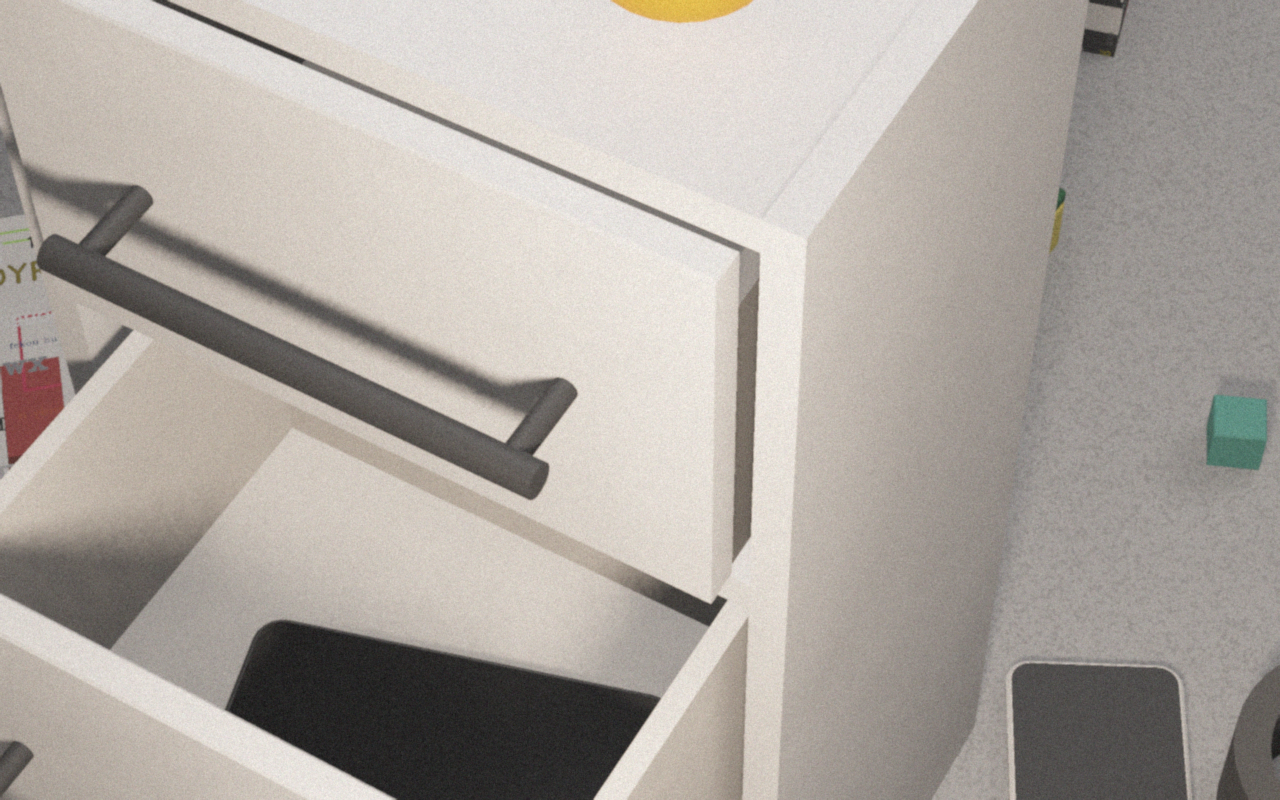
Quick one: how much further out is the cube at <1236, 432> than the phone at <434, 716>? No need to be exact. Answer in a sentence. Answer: Relative to the camera, the cube at <1236, 432> is deeper than the phone at <434, 716> by 265 mm.
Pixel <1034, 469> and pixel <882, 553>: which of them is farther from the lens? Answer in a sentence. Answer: From the camera's viewpoint, the farther of pixel <1034, 469> and pixel <882, 553> is pixel <1034, 469>.
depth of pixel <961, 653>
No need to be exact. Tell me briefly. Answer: In camera coordinates, pixel <961, 653> has a depth of 1055 mm.
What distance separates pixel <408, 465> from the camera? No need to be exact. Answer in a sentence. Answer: In this image, the depth of pixel <408, 465> is roughly 1001 mm.
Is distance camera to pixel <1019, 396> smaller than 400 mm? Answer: No
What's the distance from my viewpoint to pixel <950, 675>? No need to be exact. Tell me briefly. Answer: From the lens, pixel <950, 675> is about 1053 mm away.
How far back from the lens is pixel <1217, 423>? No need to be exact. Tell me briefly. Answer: The distance between the lens and pixel <1217, 423> is 1209 mm.
